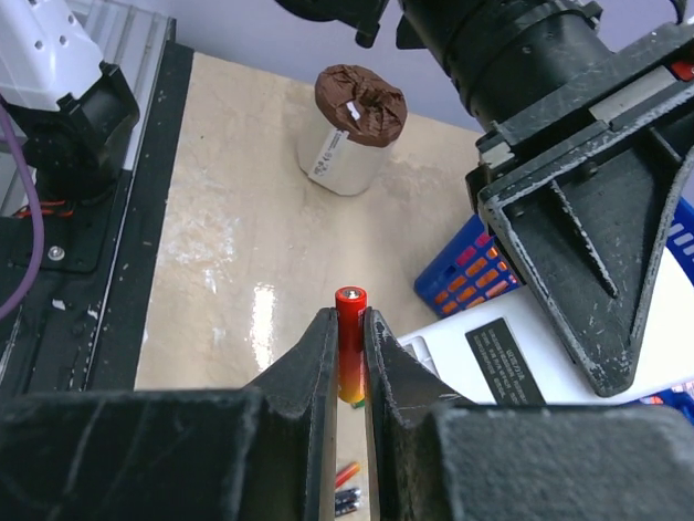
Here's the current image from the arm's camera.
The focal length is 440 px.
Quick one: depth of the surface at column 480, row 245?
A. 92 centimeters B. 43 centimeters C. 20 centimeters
B.
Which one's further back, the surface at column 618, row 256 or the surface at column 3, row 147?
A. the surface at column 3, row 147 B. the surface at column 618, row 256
A.
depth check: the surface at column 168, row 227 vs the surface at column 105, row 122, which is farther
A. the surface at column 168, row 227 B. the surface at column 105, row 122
A.
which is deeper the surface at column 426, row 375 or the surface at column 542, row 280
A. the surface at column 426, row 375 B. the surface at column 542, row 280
B.
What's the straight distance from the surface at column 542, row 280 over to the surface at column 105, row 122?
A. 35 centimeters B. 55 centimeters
A.
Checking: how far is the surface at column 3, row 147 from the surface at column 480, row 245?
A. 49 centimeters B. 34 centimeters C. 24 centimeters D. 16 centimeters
A.
